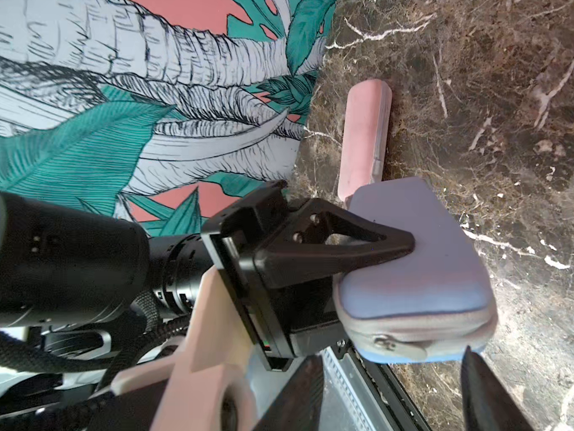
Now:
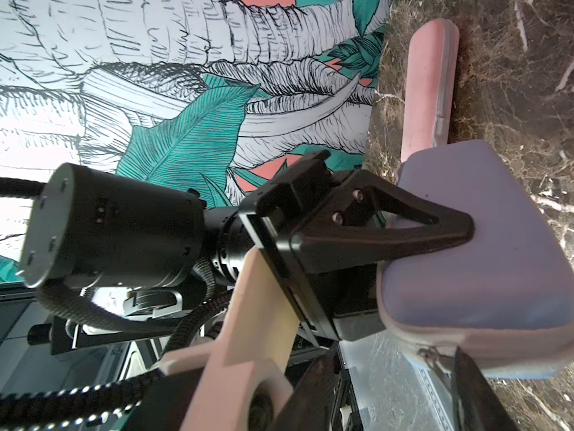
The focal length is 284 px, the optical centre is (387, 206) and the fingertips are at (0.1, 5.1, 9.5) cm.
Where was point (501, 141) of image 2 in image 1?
[428, 183]
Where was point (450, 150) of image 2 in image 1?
[393, 184]
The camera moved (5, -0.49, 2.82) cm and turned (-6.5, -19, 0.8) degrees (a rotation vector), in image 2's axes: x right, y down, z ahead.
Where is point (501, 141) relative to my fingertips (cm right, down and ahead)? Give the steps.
In image 1: (428, 183)
Lens distortion: small
With the camera's turn undone = (428, 183) rotated by (6.5, 19, -0.8) degrees = (534, 144)
Shift in x = 534 − 501 = 33 px
Pixels from centre = 534 − 387 = 147 px
Depth = (focal length × move right − pixels from centre × move ahead) / shift = (284 × 5 − 147 × 2.82) / 33 = (1420 − 414.54) / 33 = 1005.46 / 33 = 30.5 cm
Right of the camera ≈ 12.4 cm
Down from the camera ≈ -6.5 cm
Offset = (right, down, depth) − fingertips = (12.4, -6.5, 30.5) − (0.1, 5.1, 9.5) = (12.3, -11.6, 21.0) cm
Is that point where the fingertips would close? no
